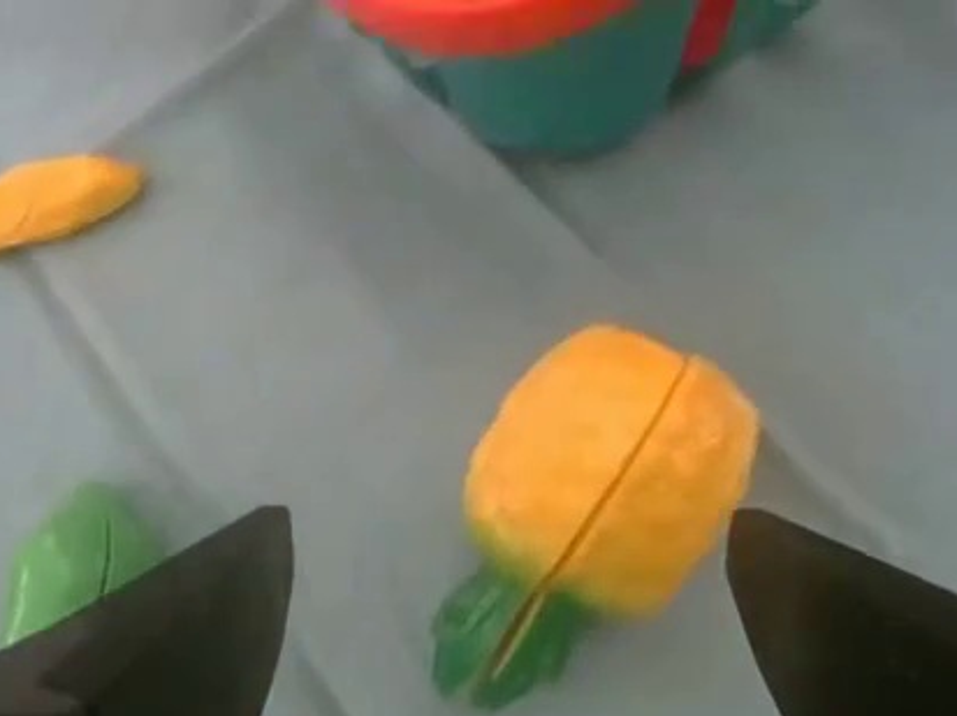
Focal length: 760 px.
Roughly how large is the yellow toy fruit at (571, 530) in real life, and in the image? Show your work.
Physical size ≈ 7.6 cm
Opposite edges: (468, 697), (681, 355)
Size in pixels = √((681 − 468)² + (697 − 355)²) = 403 px
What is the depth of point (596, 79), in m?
0.16
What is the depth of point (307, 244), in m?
0.20
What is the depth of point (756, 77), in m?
0.19
